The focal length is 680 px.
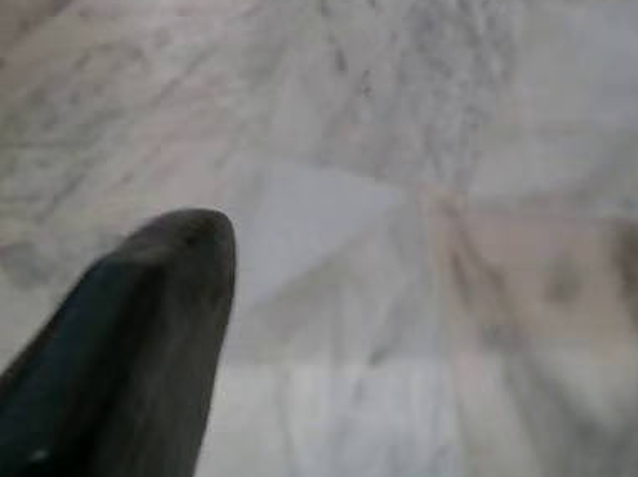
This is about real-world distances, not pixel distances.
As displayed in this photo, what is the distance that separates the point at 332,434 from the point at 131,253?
706mm

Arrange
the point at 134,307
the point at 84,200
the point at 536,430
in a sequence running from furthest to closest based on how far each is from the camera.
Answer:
the point at 84,200 → the point at 536,430 → the point at 134,307

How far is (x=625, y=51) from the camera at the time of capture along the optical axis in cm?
82.1

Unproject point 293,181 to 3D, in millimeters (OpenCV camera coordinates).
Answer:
(-31, -74, 881)

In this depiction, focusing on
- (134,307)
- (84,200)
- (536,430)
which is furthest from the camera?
(84,200)

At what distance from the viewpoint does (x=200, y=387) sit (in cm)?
9.0

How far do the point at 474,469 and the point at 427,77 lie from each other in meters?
0.484

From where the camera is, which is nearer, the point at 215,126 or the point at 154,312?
the point at 154,312

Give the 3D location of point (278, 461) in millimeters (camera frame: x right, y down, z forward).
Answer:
(-42, 241, 758)

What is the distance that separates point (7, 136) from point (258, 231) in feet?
1.468

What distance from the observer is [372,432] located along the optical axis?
742 mm

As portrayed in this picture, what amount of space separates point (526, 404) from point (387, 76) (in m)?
0.453

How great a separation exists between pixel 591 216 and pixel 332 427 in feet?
1.258

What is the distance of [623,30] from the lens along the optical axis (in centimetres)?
82.7

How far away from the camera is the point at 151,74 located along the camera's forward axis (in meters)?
1.013

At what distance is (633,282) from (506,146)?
220mm

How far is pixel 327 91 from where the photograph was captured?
91.5cm

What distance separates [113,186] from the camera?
0.953 meters

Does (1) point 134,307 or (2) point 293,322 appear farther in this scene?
(2) point 293,322

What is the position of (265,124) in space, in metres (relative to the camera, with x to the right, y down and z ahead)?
(-0.072, -0.155, 0.924)

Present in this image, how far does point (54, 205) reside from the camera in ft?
3.170

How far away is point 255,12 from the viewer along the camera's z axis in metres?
1.002
